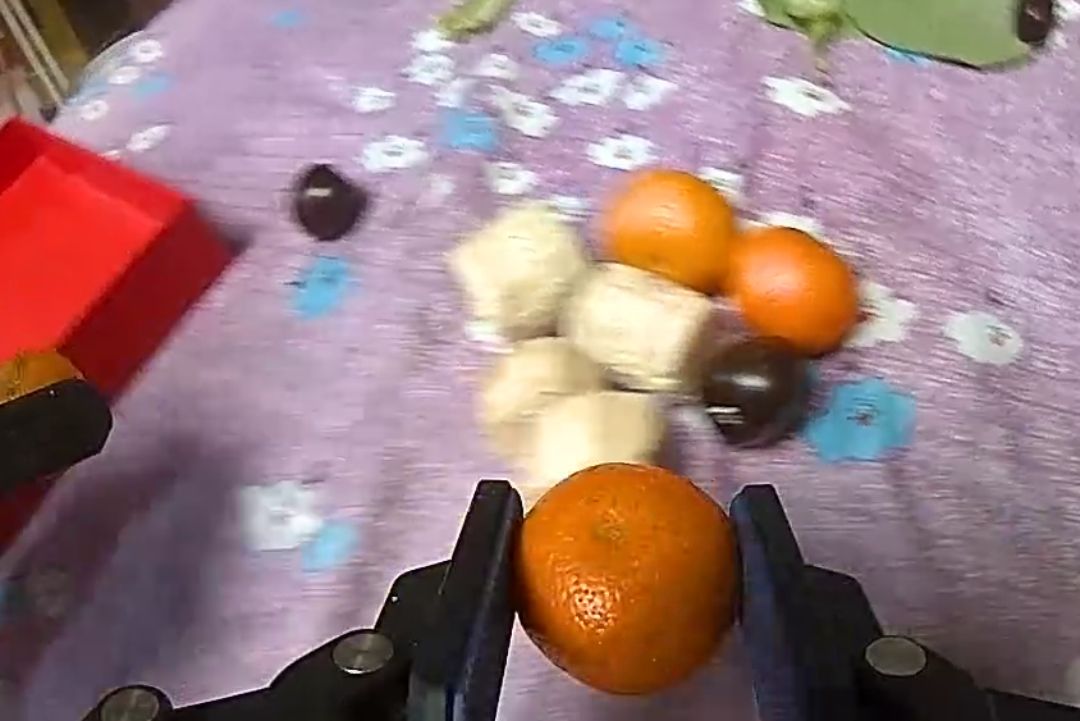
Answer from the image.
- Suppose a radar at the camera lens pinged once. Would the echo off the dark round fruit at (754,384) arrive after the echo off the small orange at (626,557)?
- Yes
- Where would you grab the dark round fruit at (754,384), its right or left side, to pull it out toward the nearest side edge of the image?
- Right
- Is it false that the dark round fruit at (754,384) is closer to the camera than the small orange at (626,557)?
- Yes
